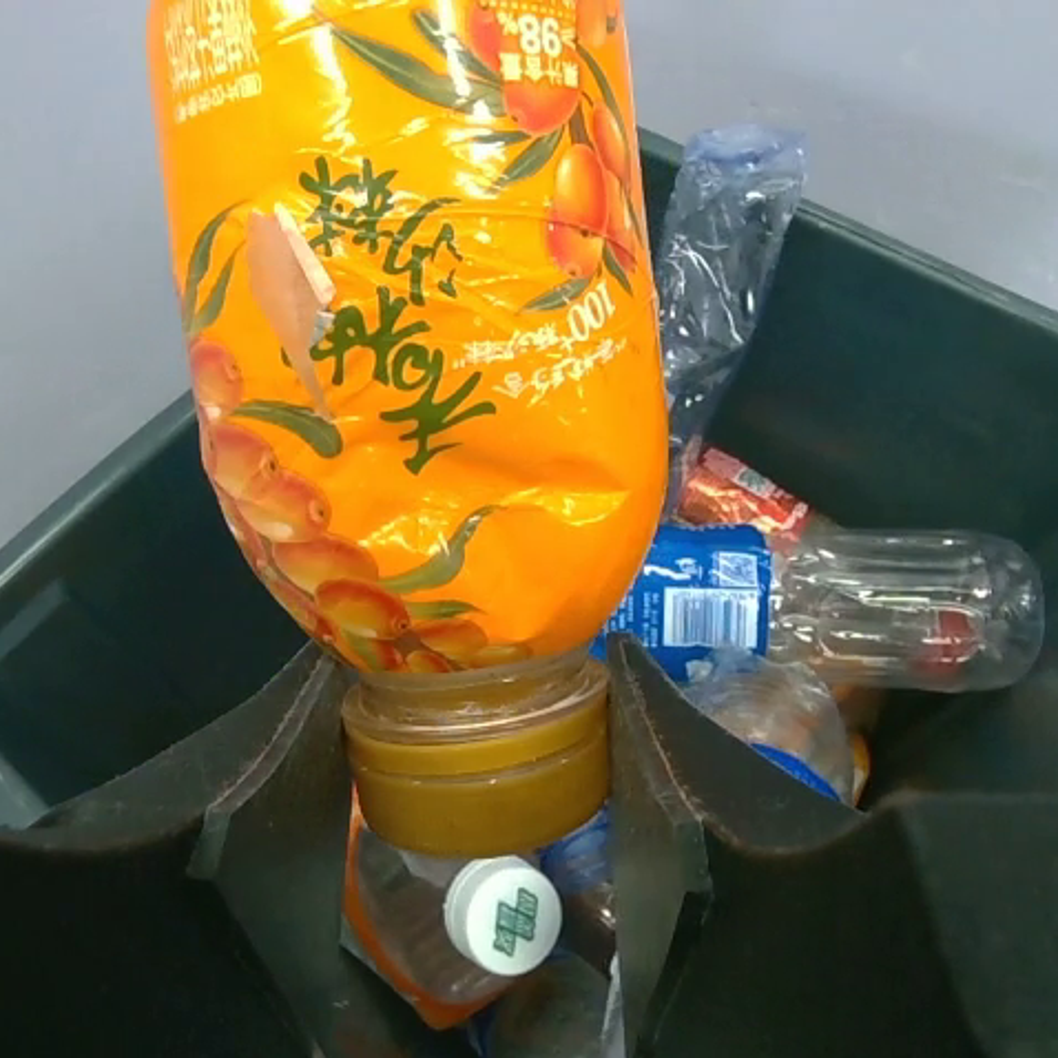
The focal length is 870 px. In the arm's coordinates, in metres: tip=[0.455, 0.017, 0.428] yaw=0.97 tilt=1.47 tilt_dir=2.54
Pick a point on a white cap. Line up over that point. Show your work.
White cap: pixel (501, 913)
Where the gripper would land: (485, 651)
Offset right in the image ≈ 0.004 m
Offset up in the image ≈ -0.019 m
Image right, in the arm's axes = (cos(yaw), sin(yaw)) = (cos(0.97), sin(0.97)) = (0.565, 0.825)
Image up, in the arm's axes = (-sin(yaw), cos(yaw)) = (-0.825, 0.565)
Move = offset right * image right + offset up * image up = 0.004 * (0.565, 0.825) + (-0.019) * (-0.825, 0.565) = (0.018, -0.007) m
New position = tip + move = (0.455, 0.017) + (0.018, -0.007) = (0.473, 0.010) m
Length of the move = sqrt(0.018^2 + (-0.007)^2) = 0.019 m
Lined up before the move (within 0.02 m)? 0.019 < 0.02, so yes
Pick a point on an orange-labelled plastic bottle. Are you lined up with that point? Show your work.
Orange-labelled plastic bottle: pixel (419, 377)
Where the gripper would land: (485, 651)
Offset right in the image ≈ -0.008 m
Offset up in the image ≈ 0.007 m
Image right, in the arm's axes = (cos(yaw), sin(yaw)) = (cos(0.97), sin(0.97)) = (0.565, 0.825)
Image up, in the arm's axes = (-sin(yaw), cos(yaw)) = (-0.825, 0.565)
Move = offset right * image right + offset up * image up = -0.008 * (0.565, 0.825) + 0.007 * (-0.825, 0.565) = (-0.010, -0.003) m
New position = tip + move = (0.455, 0.017) + (-0.010, -0.003) = (0.445, 0.014) m
Length of the move = sqrt((-0.010)^2 + (-0.003)^2) = 0.010 m
Lined up (within 0.02 m)? 0.010 < 0.02, so yes
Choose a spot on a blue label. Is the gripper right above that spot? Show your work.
Blue label: pixel (707, 592)
Where the gripper would land: (485, 651)
Offset right in the image ≈ 0.075 m
Offset up in the image ≈ 0.092 m
Image right, in the arm's axes = (cos(yaw), sin(yaw)) = (cos(0.97), sin(0.97)) = (0.565, 0.825)
Image up, in the arm's axes = (-sin(yaw), cos(yaw)) = (-0.825, 0.565)
Move = offset right * image right + offset up * image up = 0.075 * (0.565, 0.825) + 0.092 * (-0.825, 0.565) = (-0.034, 0.114) m
New position = tip + move = (0.455, 0.017) + (-0.034, 0.114) = (0.421, 0.131) m
Length of the move = sqrt((-0.034)^2 + 0.114^2) = 0.119 m
Lined up (within 0.02 m)? 0.119 >= 0.02, so no
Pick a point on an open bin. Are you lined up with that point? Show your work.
Open bin: pixel (32, 642)
Where the gripper would land: (485, 651)
Offset right in the image ≈ -0.128 m
Offset up in the image ≈ 0.043 m
Image right, in the arm's axes = (cos(yaw), sin(yaw)) = (cos(0.97), sin(0.97)) = (0.565, 0.825)
Image up, in the arm's axes = (-sin(yaw), cos(yaw)) = (-0.825, 0.565)
Move = offset right * image right + offset up * image up = -0.128 * (0.565, 0.825) + 0.043 * (-0.825, 0.565) = (-0.108, -0.081) m
New position = tip + move = (0.455, 0.017) + (-0.108, -0.081) = (0.347, -0.064) m
Length of the move = sqrt((-0.108)^2 + (-0.081)^2) = 0.135 m
Lined up (within 0.02 m)? 0.135 >= 0.02, so no
